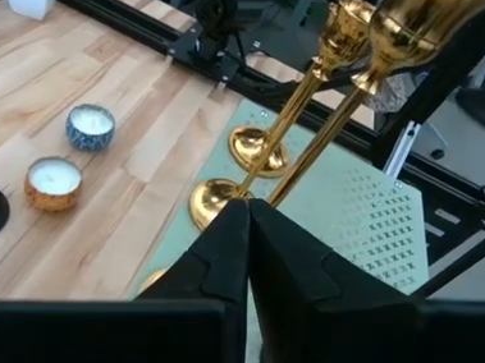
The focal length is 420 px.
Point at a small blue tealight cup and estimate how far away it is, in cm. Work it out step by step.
Location: (90, 120)
Opposite edges: (67, 122), (113, 133)
Size in the image = √((113 − 67)² + (133 − 122)²) = 47 px
Physical size ≈ 6.1 cm
Depth = focal length × physical size ÷ size in the image = 420 × 6.1 ÷ 47 = 54.5 cm
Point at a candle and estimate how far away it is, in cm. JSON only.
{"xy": [53, 174], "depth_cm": 48.5}
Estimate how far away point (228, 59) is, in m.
0.82
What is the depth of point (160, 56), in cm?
81.4
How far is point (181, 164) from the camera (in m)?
0.62
